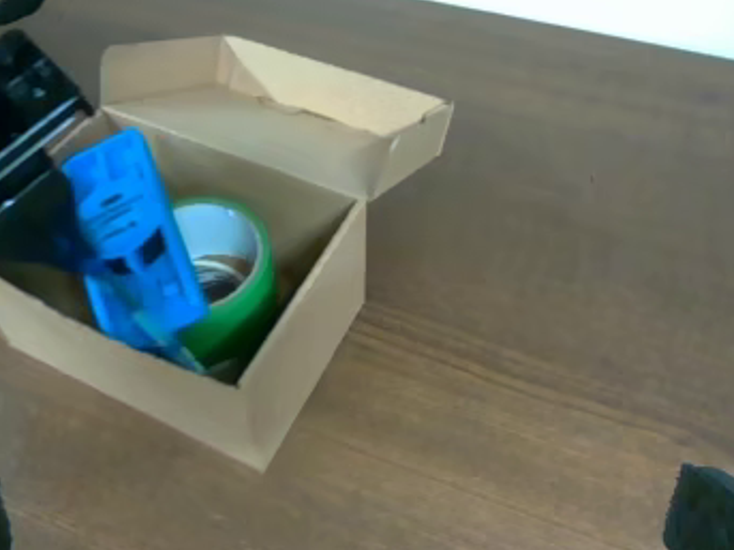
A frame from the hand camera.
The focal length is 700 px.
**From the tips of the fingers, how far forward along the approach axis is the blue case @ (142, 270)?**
approximately 260 millimetres

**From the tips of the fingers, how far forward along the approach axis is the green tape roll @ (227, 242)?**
approximately 322 millimetres

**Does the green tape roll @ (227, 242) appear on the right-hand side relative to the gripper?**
no

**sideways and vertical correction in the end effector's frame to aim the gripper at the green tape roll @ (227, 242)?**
74 millimetres to the left, 108 millimetres down

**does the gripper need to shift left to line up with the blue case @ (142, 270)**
yes

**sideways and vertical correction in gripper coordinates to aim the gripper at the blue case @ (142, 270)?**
109 millimetres to the left, 96 millimetres down

